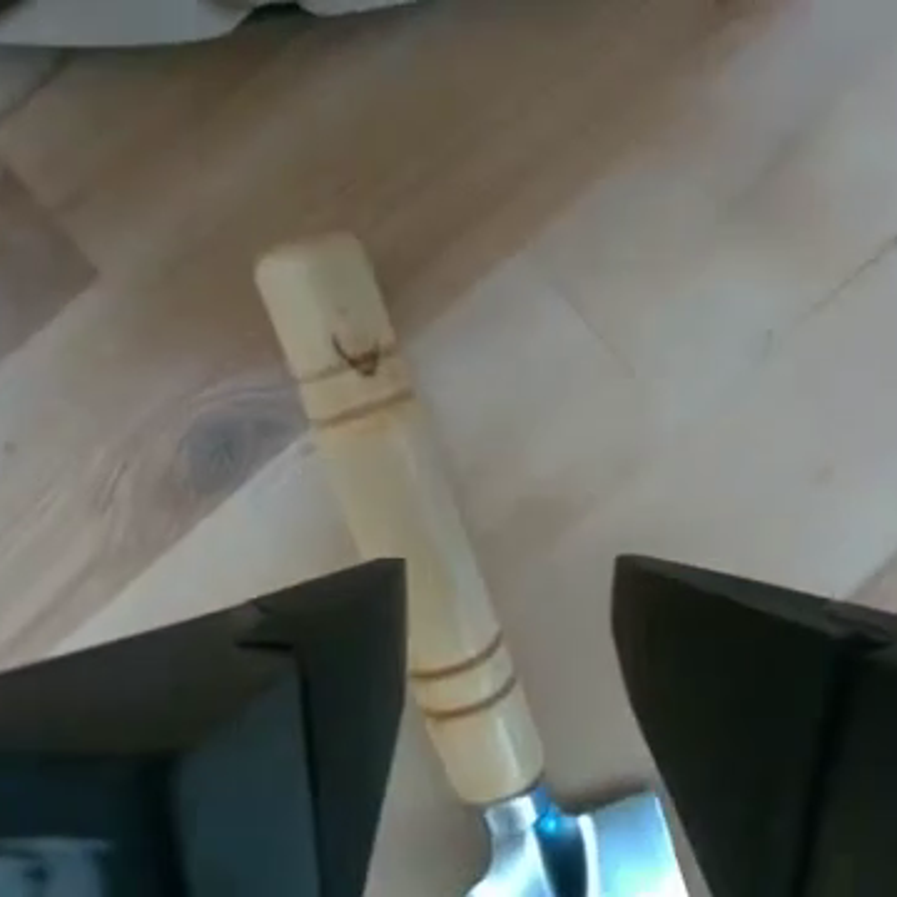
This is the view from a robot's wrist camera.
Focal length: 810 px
I'd like to know the width of the wooden handle. (Unit: centimetres) Reply in plain English. Answer: Just about 1.7 cm.
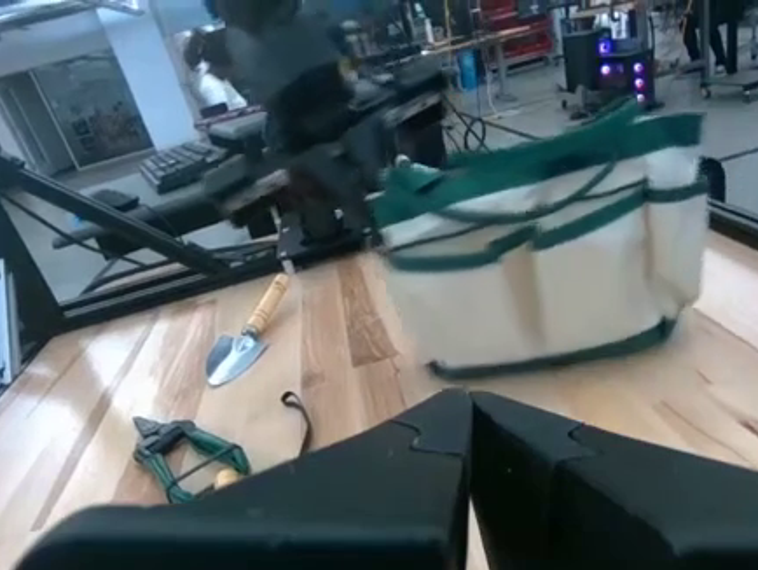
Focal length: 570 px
I'd like to know the width of the bag. (Unit: centimetres) Reply in plain English. Answer: Just about 20.4 cm.
